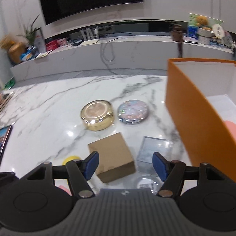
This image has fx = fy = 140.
Estimate the distance that separates the brown box near (112, 157) and the open orange box near (192, 116). Measure in m.
~0.135 m
Please report the distance between the lens and the gold tin near (96, 117). Measure in m.
~0.280 m
Given 0.44 m, is the brown box near (112, 157) nearer the camera than that? Return a boolean.
true
How far from the camera would you say the glittery round case near (132, 112) is (m)?
~0.296 m
